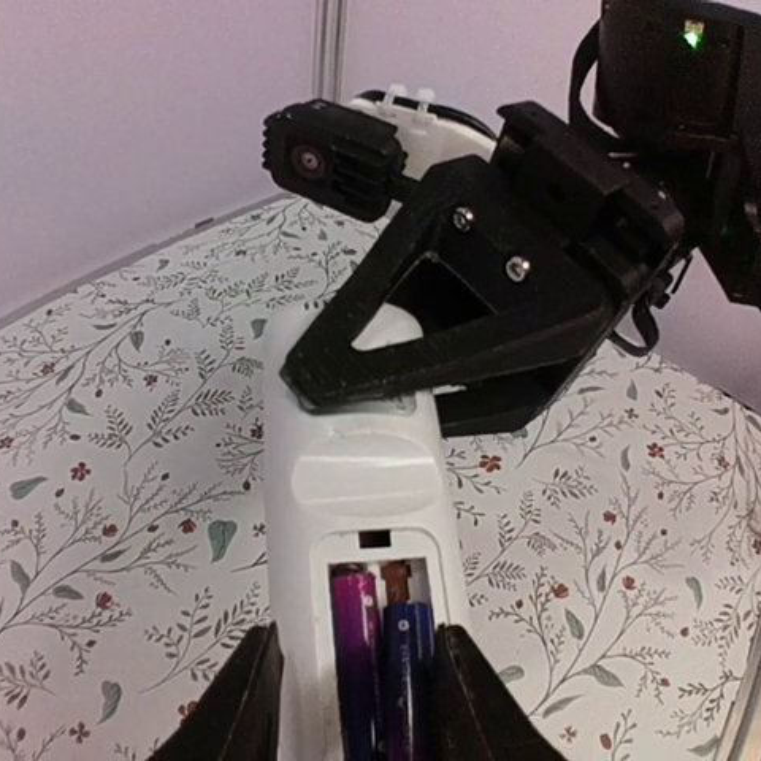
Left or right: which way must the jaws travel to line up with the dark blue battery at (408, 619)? Right
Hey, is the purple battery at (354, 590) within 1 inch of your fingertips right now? Yes
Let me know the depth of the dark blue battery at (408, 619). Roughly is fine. 4 inches
